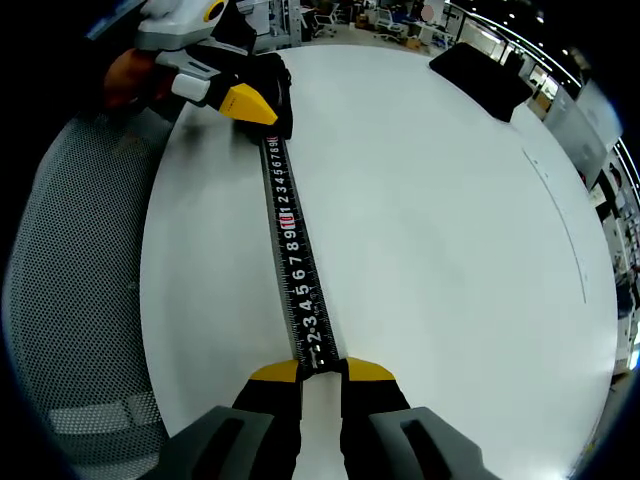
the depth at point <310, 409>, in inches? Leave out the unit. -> 4.5
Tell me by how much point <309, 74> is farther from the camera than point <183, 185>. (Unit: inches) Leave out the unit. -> 2.5
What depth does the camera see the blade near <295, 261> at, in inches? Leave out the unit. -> 5.1
